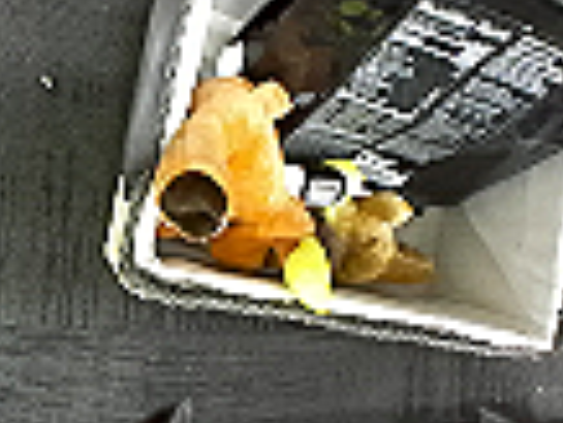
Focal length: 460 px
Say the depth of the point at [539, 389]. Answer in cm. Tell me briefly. Looking through the camera, the point at [539, 389] is about 67.5cm away.
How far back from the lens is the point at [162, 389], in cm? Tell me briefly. Along the camera's viewing axis, the point at [162, 389] is 45.2cm out.
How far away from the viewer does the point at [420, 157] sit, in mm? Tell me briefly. The z-distance from the camera to the point at [420, 157] is 431mm.
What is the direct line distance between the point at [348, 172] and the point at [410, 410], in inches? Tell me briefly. Taking depth into account, the point at [348, 172] and the point at [410, 410] are 13.6in apart.
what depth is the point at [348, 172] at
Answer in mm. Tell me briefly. The range from the camera to the point at [348, 172] is 411mm.
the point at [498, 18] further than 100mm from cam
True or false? True.
